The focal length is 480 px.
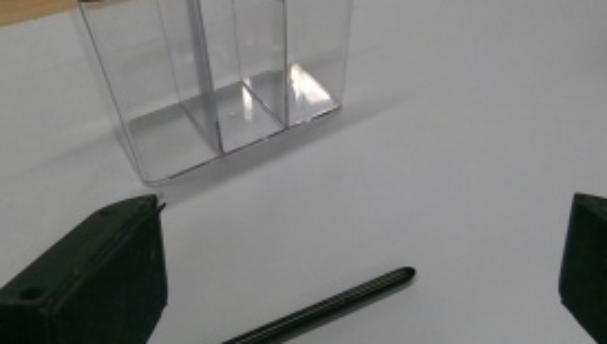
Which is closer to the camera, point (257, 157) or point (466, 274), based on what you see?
point (466, 274)

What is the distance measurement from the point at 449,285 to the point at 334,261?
2.06 inches

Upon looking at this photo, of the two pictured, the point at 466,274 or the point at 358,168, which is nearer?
the point at 466,274

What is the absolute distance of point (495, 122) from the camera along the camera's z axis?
28.9 cm

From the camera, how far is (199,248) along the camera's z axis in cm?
22.3

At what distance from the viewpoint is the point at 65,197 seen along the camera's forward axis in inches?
9.59

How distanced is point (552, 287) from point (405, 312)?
0.228ft

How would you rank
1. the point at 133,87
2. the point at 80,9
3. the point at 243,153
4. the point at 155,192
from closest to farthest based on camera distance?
the point at 80,9
the point at 133,87
the point at 155,192
the point at 243,153

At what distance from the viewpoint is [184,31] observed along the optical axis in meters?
0.20

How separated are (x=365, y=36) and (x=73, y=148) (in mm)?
213

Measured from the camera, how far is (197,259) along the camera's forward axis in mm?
219

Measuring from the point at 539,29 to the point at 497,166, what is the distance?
16.6 cm

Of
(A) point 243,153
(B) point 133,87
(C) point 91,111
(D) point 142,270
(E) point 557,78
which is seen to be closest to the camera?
(D) point 142,270

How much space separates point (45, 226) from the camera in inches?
9.08

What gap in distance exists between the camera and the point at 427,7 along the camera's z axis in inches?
15.27

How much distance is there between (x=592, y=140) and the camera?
0.28 metres

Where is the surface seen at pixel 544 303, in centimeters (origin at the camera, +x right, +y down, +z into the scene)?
(10.5, 5.7, 20.4)

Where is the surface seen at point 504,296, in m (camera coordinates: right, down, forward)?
(0.088, 0.055, 0.206)

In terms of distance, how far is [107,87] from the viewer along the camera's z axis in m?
0.21

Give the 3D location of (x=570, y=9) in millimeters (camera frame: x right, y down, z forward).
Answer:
(219, -133, 390)

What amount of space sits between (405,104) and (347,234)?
0.11 metres

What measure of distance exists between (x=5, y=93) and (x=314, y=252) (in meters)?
0.23

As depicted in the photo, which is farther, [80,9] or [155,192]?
[155,192]
